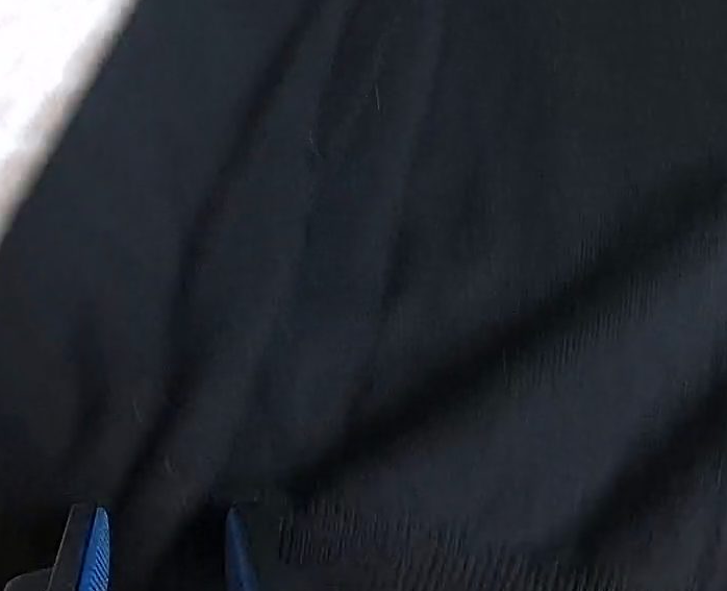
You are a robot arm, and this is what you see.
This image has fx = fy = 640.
Operator: Is it the case that the spot at (471, 174) lies farther from the camera than the spot at (178, 366)? (yes/no)
Robot: Yes.
Operator: Need depth of the large black knit garment at pixel (545, 205) from the camera. Reply in plain English.
Robot: About 0.190 metres from the camera.
Operator: Which has the larger depth value, the spot at (114, 316) or the spot at (42, 443)? Reply in plain English.
Robot: The spot at (114, 316) is further.
Operator: What's the depth to the spot at (445, 420)? Reply in plain English.
Robot: It's about 0.153 metres away.
